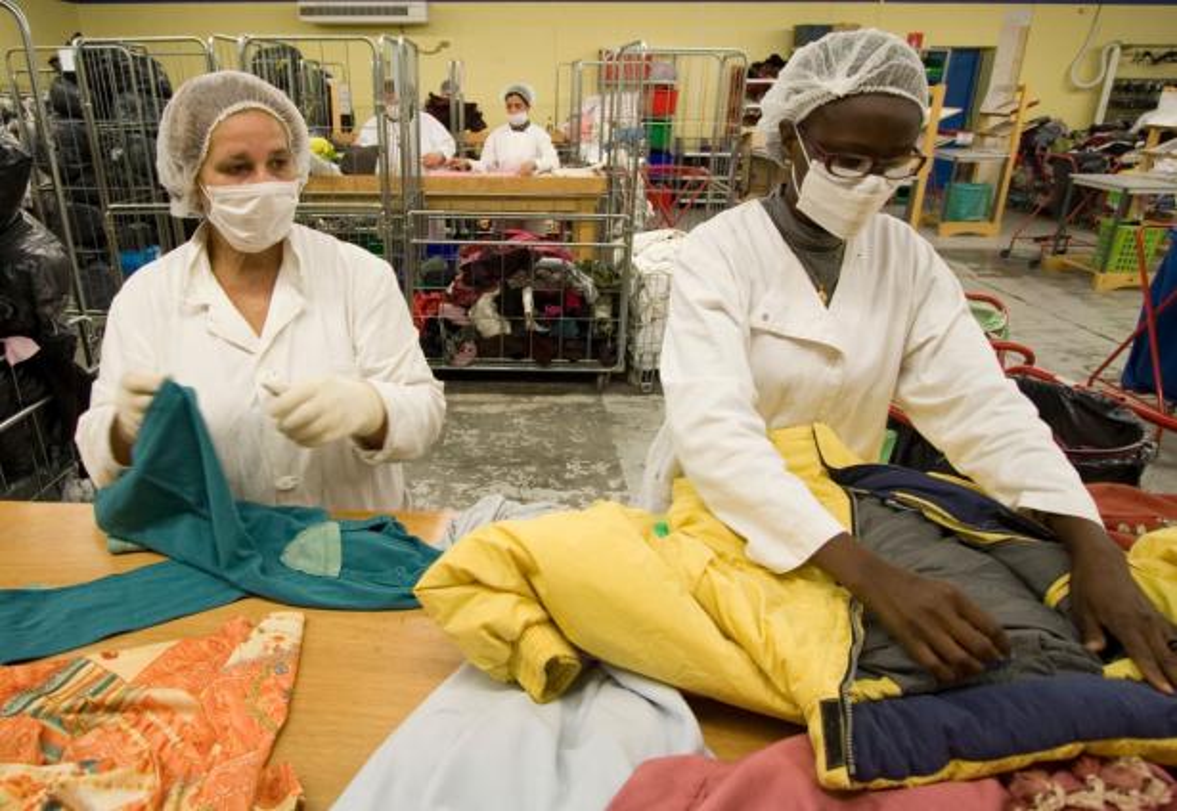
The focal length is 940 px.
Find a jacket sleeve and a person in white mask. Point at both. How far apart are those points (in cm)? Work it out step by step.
Jacket sleeve: at (732, 416), depth ≈ 109.9 cm
Person in white mask: at (265, 320), depth ≈ 140.9 cm
Difference across the image ≈ 66.8 cm
Depth difference = 140.9 - 109.9 = 31.0 cm
Distance = sqrt(difference across the image^2 + depth difference^2) = sqrt(66.8^2 + 31.0^2) = 73.6 cm
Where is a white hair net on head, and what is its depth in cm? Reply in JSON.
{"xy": [841, 77], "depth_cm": 123.1}
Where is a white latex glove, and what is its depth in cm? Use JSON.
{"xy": [328, 410], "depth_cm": 122.0}
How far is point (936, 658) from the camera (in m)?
0.882
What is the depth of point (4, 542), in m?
1.260
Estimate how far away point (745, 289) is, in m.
1.274
